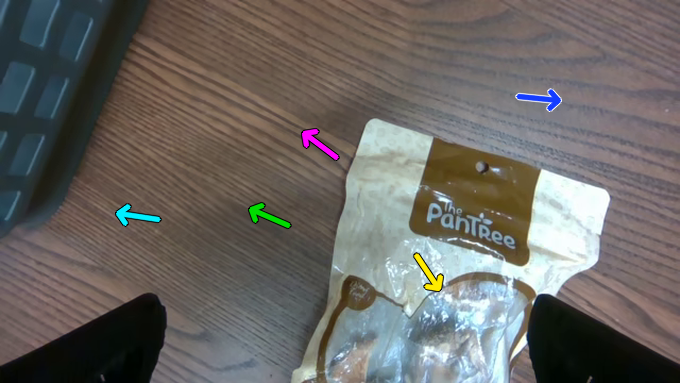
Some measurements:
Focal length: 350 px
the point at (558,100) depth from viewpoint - 21.3 cm
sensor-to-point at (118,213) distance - 24.6 cm
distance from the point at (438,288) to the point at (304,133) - 12.8 cm
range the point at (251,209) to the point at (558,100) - 20.9 cm
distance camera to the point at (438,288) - 20.0 cm
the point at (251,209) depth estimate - 23.5 cm
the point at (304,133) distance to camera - 23.0 cm
